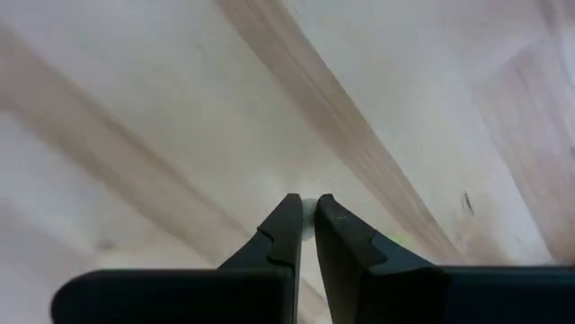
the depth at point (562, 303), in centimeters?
3.6
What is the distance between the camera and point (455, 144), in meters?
0.136
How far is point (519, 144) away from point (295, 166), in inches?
4.4
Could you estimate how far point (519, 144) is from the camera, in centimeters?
14.2
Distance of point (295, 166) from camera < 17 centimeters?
Yep
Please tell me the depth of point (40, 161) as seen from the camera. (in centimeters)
10.9
